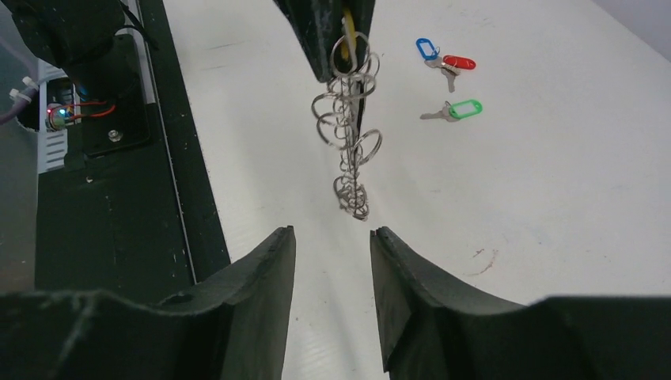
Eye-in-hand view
> Reading the objects left to right like words in a sentence, does the yellow tag at 348,17 come after or before the green key at 457,110?
before
> Sweeping the yellow tag at 348,17 farther from the green key at 457,110: fingers go on which side of the yellow tag at 348,17, left or right, in the camera view?
right
> If the yellow tag at 348,17 and the green key at 457,110 swapped places, would the yellow tag at 348,17 end up closer to the camera than it is now?
no
